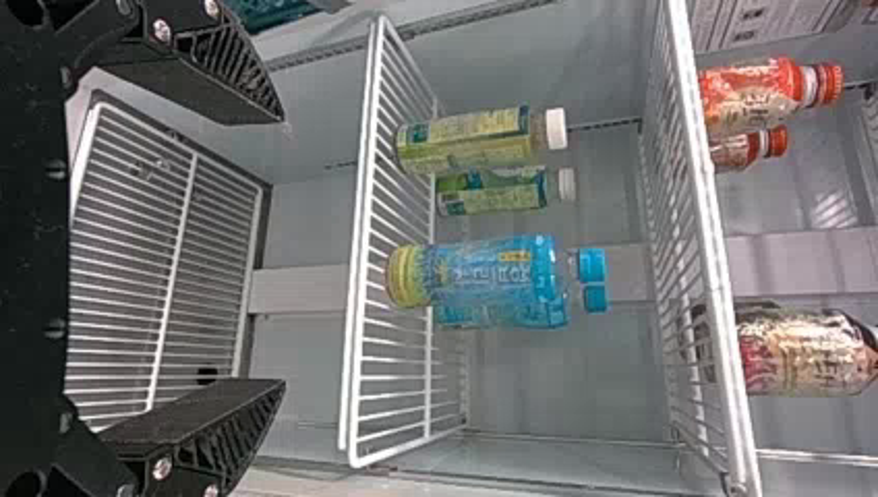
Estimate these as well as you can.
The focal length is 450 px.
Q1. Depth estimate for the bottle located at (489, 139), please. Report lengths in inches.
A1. I'd estimate 17.8 inches.

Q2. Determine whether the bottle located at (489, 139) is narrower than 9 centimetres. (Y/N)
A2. Y.

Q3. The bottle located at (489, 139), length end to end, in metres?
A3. Probably 0.175 metres.

